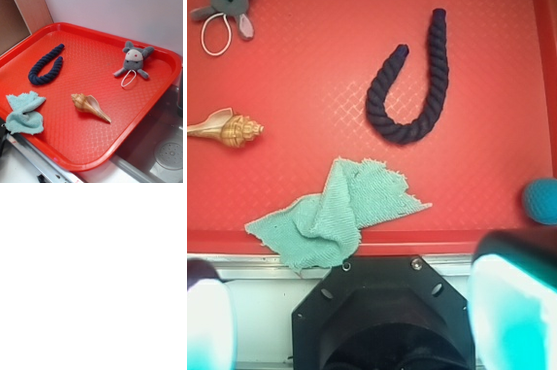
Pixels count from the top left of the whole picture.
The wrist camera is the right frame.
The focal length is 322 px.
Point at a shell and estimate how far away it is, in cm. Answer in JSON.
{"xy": [224, 128], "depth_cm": 25.6}
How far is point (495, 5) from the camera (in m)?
0.299
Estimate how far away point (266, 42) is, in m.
0.293
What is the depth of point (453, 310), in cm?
25.1
